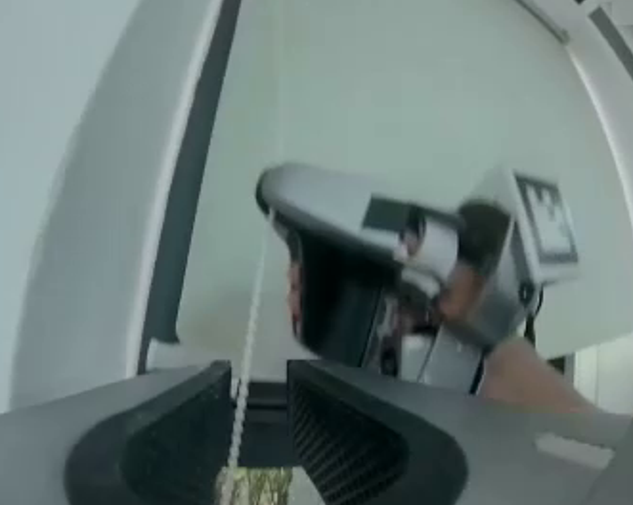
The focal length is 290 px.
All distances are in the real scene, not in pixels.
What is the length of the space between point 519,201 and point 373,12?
0.445 m

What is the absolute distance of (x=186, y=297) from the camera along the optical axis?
0.223m

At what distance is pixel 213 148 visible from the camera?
25.2cm

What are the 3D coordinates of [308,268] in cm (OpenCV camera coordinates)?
(-0.4, 1.0, 17.3)

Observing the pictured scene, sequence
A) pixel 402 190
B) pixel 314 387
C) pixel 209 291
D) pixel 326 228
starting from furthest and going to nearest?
pixel 402 190
pixel 209 291
pixel 326 228
pixel 314 387

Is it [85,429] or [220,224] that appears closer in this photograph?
[85,429]

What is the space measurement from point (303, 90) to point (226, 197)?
16.6 cm

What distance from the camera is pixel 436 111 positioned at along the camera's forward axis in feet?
1.294

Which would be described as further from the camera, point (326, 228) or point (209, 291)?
point (209, 291)

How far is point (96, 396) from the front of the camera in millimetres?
64

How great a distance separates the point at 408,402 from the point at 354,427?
16 mm

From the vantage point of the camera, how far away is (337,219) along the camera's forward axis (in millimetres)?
142

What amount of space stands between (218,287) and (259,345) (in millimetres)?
62

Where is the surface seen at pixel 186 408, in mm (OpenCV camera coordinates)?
(-36, 48, 75)

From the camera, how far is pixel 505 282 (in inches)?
5.75

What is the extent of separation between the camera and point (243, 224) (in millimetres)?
254

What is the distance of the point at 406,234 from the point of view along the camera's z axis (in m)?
0.144

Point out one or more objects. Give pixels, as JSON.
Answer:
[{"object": "chain", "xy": [245, 370]}]
